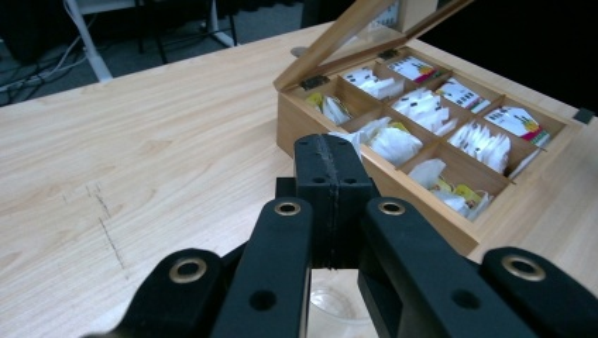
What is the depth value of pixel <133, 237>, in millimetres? Around 275 millimetres.
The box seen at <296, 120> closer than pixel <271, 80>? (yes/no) yes
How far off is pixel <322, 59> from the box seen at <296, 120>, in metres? roughly 0.07 metres
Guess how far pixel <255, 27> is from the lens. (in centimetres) The depth is 231 centimetres.
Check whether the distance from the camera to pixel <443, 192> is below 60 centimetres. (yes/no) yes
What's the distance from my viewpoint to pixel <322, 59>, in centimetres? The depth is 28 centimetres.
